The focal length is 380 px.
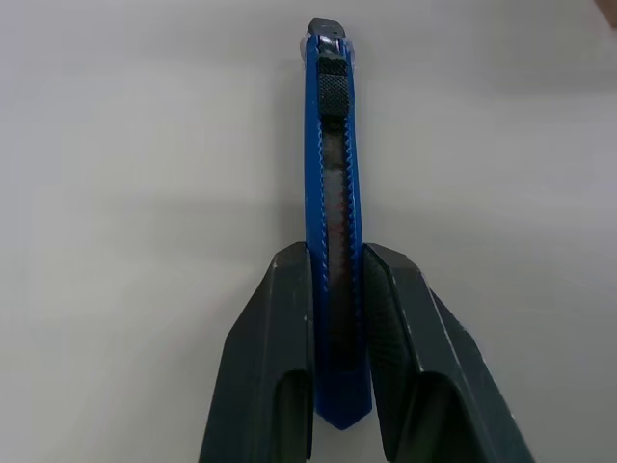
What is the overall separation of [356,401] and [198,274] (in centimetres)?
5.1

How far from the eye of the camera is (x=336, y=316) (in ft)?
0.283

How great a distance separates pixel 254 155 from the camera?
112 mm

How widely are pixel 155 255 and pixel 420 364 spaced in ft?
0.242

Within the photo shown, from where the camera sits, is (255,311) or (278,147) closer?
(255,311)

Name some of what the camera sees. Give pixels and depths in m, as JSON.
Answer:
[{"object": "cutter", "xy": [333, 193], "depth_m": 0.098}]

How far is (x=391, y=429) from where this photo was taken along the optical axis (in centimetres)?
6.8

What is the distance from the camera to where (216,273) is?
101mm

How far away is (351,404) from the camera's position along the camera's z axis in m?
0.083

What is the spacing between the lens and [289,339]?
62mm

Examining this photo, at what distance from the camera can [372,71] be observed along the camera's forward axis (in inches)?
4.83

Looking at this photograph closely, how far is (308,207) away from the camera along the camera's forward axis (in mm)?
96

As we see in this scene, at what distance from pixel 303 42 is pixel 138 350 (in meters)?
0.098

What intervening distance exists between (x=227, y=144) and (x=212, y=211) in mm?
22

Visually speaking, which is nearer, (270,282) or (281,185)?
(270,282)

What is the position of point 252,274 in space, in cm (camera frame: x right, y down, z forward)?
(-1.5, 1.1, 10.2)

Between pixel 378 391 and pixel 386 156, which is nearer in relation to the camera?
pixel 378 391

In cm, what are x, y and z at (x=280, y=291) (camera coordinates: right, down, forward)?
(-0.5, 1.1, 7.1)
